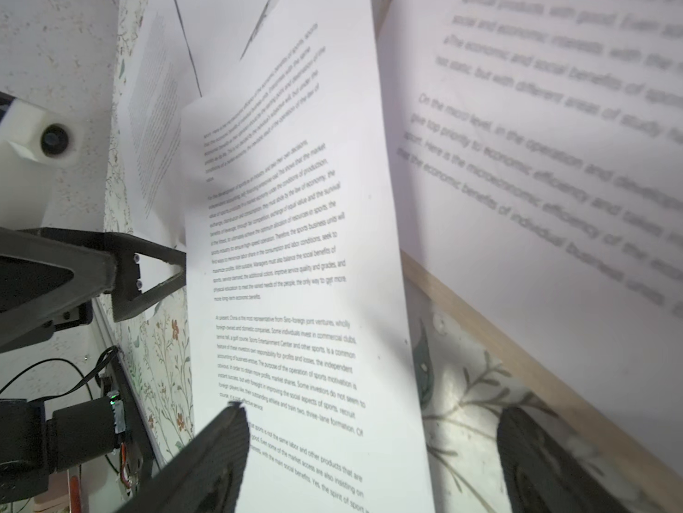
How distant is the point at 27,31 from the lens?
1.593 ft

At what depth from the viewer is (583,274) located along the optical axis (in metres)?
0.08

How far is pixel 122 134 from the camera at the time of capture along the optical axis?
0.45 metres

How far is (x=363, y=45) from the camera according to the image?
12.7 cm

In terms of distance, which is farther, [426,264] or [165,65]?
[165,65]

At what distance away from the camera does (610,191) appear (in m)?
0.07

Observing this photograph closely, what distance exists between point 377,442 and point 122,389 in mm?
419

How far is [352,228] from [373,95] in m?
0.05

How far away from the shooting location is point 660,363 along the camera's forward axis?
0.216ft

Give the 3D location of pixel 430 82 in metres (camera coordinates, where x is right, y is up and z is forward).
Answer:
(0.032, 0.058, 0.106)

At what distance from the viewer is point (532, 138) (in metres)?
0.08

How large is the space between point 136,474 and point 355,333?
37.7cm

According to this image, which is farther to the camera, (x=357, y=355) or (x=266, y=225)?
(x=266, y=225)

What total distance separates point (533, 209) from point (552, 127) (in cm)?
2.2

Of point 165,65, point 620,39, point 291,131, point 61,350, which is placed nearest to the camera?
point 620,39

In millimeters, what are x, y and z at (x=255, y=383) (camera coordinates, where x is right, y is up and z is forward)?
(-51, -73, 200)

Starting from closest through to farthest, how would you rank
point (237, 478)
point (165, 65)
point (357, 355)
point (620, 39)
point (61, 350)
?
point (620, 39) < point (237, 478) < point (357, 355) < point (165, 65) < point (61, 350)

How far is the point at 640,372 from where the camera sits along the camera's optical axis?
0.225ft

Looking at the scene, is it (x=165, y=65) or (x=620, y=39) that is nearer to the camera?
(x=620, y=39)

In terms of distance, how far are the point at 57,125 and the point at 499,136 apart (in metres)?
0.27

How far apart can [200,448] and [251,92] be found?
0.592ft

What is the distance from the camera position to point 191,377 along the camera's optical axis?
28.2 centimetres

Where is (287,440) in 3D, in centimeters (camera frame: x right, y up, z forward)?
(-2.9, -9.5, 17.8)
